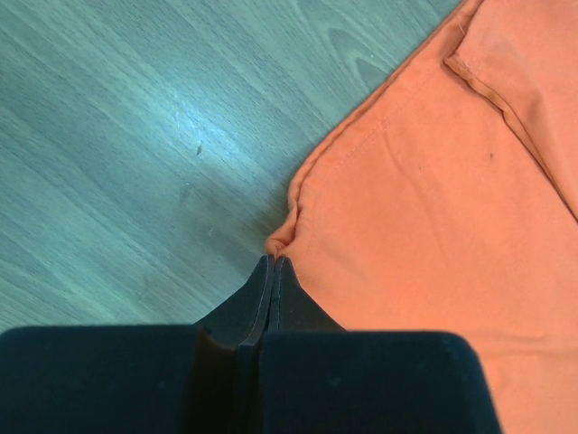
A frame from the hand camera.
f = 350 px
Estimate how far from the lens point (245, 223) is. Seen from the camera, point (245, 223) lies at a depth of 21.2 centimeters.
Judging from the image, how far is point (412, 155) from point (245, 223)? Measured point to point, point (412, 155) and point (245, 223) are 11.7 centimeters apart.
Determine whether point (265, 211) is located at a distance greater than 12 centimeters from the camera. Yes
